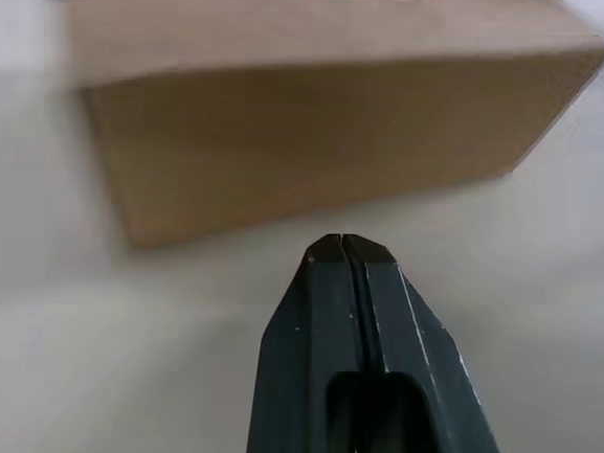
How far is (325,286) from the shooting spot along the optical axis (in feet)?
0.226

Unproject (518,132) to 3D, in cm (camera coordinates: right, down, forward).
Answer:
(7.8, -3.4, 14.5)

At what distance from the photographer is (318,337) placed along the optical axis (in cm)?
6.0

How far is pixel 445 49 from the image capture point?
98 millimetres

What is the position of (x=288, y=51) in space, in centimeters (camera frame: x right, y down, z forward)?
(-0.3, -3.6, 8.4)

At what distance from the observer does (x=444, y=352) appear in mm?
60

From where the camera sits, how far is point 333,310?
6.4 centimetres

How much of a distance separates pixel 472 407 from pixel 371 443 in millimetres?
17

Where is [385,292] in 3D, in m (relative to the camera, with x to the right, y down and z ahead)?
(0.014, 0.011, 0.067)

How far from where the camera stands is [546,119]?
0.477ft

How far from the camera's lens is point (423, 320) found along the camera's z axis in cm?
6.4

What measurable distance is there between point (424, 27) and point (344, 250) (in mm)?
64

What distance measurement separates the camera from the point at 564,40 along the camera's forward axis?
118 mm

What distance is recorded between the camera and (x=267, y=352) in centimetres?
6.2
